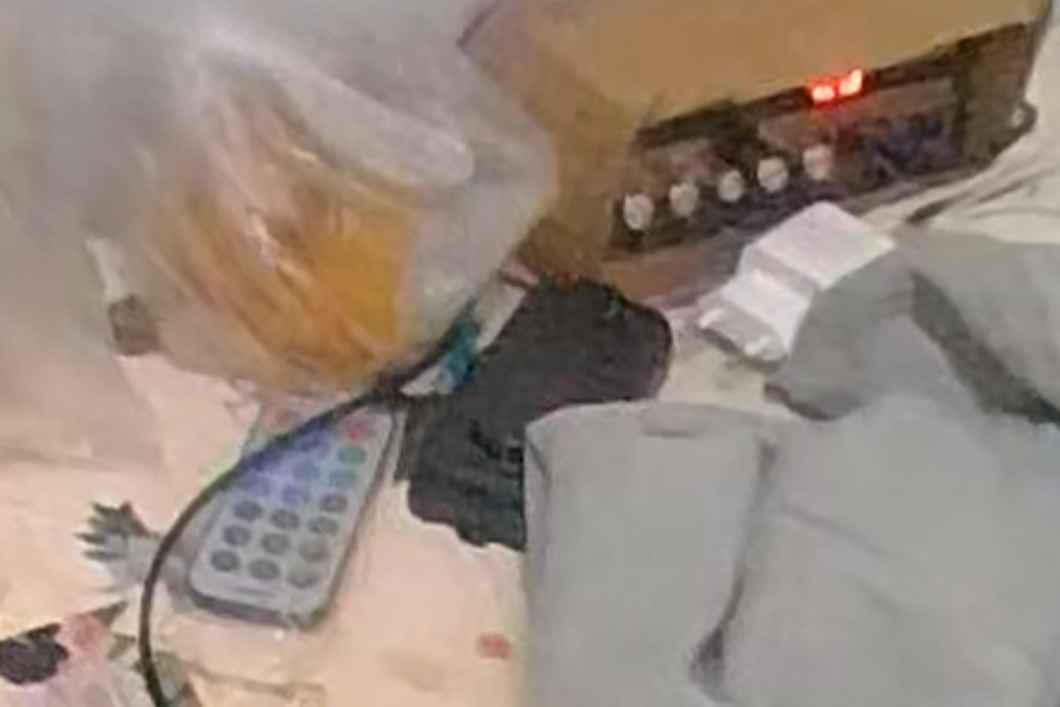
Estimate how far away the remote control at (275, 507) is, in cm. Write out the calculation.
Opposite edges: (370, 404), (275, 627)
Physical size parallel to the image plane ~ 6.9 cm
Size in pixels = sqrt((370 - 275)**2 + (627 - 404)**2) = 242 px
Focal length ~ 1830 px
Distance = focal length * physical size / size in pixels = 1830 * 6.9 / 242 = 52.2 cm
